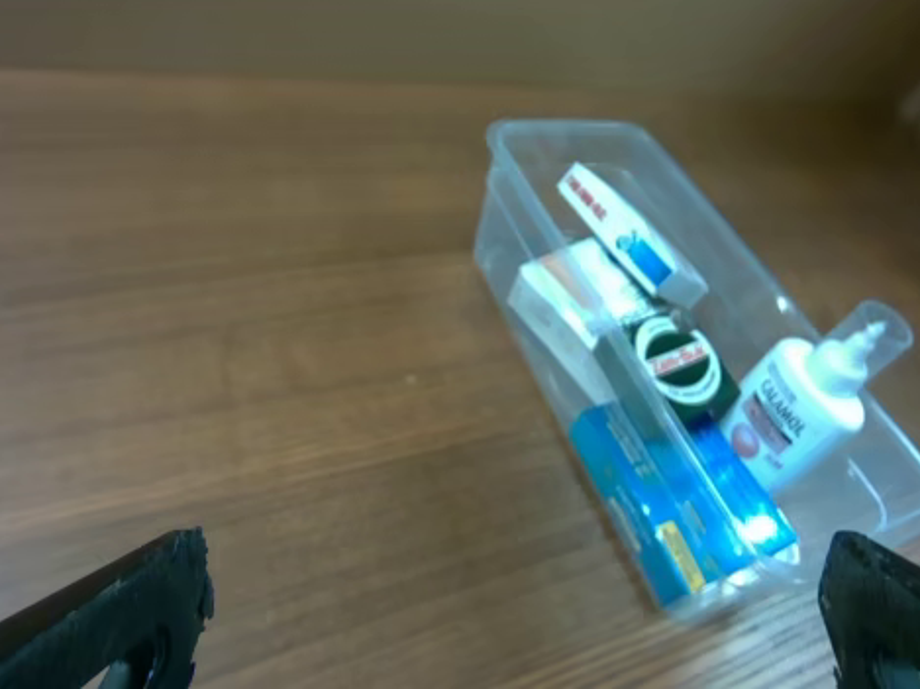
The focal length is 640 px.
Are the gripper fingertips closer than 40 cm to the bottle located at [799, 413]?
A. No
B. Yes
B

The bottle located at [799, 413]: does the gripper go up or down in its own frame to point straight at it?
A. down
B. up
A

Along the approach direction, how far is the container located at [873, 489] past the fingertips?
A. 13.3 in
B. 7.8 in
B

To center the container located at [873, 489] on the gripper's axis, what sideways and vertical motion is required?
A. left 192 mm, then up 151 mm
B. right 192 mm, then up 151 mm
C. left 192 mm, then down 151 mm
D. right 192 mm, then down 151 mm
D

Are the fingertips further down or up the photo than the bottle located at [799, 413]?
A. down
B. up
A

